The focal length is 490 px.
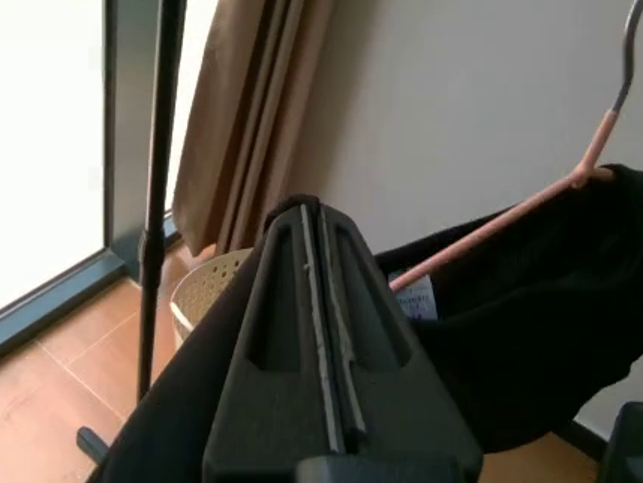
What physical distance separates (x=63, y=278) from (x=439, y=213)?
1137mm

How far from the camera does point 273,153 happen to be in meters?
1.425

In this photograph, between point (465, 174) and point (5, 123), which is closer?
point (5, 123)

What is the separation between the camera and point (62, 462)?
108.4 centimetres

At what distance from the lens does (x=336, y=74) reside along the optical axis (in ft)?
4.417

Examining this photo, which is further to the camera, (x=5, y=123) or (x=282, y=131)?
(x=282, y=131)

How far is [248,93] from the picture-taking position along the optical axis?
4.098ft

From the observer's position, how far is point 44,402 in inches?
46.10

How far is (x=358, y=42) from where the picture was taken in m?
1.280

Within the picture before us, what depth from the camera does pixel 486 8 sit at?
3.730 feet

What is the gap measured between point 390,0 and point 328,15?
0.152 meters

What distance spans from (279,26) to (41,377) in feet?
3.581

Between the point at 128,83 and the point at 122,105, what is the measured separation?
0.071 metres

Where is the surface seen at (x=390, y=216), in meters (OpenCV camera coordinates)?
(0.205, -0.076, 1.509)

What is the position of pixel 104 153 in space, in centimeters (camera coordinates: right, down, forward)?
(-59.8, -24.2, 128.0)

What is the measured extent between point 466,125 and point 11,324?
52.20 inches

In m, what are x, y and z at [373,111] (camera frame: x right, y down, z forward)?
(0.140, -0.358, 1.358)

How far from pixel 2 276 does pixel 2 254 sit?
7.6 cm

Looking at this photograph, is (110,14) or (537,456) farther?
(537,456)

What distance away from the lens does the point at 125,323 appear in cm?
141.7

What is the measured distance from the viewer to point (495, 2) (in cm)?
112.4
